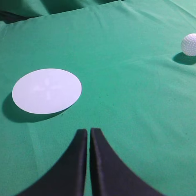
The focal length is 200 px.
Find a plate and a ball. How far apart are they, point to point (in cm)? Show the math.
Plate: pixel (46, 91), depth ≈ 35.0 cm
Ball: pixel (193, 44), depth ≈ 35.6 cm
Offset across the image ≈ 27.0 cm
Depth offset = 35.6 − 35.0 = 0.6 cm
Total distance = √(offset across the image² + depth offset²) = √(27.0² + 0.6²) = 27.0 cm
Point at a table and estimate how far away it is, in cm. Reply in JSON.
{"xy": [130, 106], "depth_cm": 30.5}
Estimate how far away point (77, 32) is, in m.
0.537
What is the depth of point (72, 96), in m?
0.335
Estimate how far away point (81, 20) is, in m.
0.595
